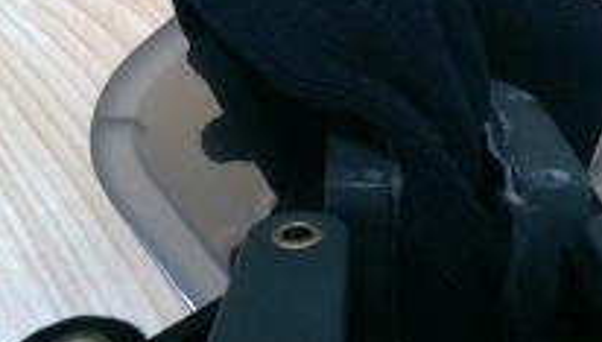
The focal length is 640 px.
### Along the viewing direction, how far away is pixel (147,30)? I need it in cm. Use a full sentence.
In camera coordinates, pixel (147,30) has a depth of 24.2cm.

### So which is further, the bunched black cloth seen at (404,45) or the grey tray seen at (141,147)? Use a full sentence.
When the bunched black cloth seen at (404,45) and the grey tray seen at (141,147) are compared by camera distance, the farther is the grey tray.

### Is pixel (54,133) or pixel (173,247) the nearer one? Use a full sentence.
Measured from the camera, the closer of pixel (54,133) and pixel (173,247) is pixel (173,247).

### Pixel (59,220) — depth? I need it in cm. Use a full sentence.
The distance between the lens and pixel (59,220) is 22.6cm.

